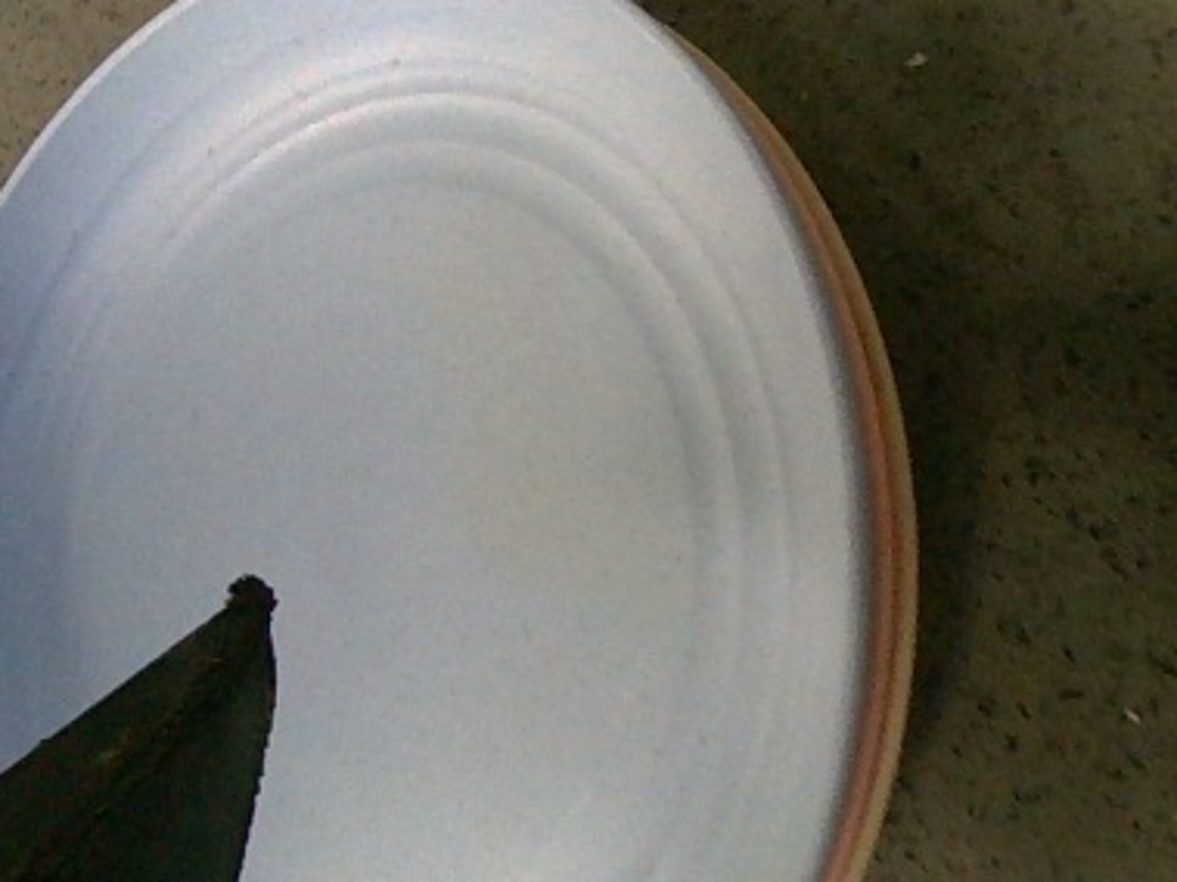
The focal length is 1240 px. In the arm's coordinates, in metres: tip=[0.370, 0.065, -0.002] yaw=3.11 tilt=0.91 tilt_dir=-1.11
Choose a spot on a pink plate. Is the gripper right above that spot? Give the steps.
Pink plate: at (883, 538)
Spot straight below the gripper: (1071, 660)
Offset right in the picture ≈ -0.015 m
Offset up in the picture ≈ 0.015 m
Picture right, in the arm's axes = (cos(yaw), sin(yaw)) = (cos(3.11), sin(3.11)) = (-1.000, 0.032)
Picture up, in the arm's axes = (-sin(yaw), cos(yaw)) = (-0.032, -1.000)
Move = offset right · picture right + offset up · picture up = -0.015 · (-1.000, 0.032) + 0.015 · (-0.032, -1.000) = (0.015, -0.015) m
Target = tip + move = (0.370, 0.065) + (0.015, -0.015) = (0.385, 0.050) m
Distance to move = √(0.015² + (-0.015)²) = 0.021 m
Lined up (within 0.02 m)? 0.021 ≥ 0.02, so no
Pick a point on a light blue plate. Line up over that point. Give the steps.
Light blue plate: at (386, 569)
Spot straight below the gripper: (1071, 660)
Offset right in the picture ≈ -0.115 m
Offset up in the picture ≈ 0.014 m
Picture right, in the arm's axes = (cos(yaw), sin(yaw)) = (cos(3.11), sin(3.11)) = (-1.000, 0.032)
Picture up, in the arm's axes = (-sin(yaw), cos(yaw)) = (-0.032, -1.000)
Move = offset right · picture right + offset up · picture up = -0.115 · (-1.000, 0.032) + 0.014 · (-0.032, -1.000) = (0.115, -0.018) m
Target = tip + move = (0.370, 0.065) + (0.115, -0.018) = (0.485, 0.047) m
Distance to move = √(0.115² + (-0.018)²) = 0.116 m
Lined up before moving (within 0.02 m)? 0.116 ≥ 0.02, so no
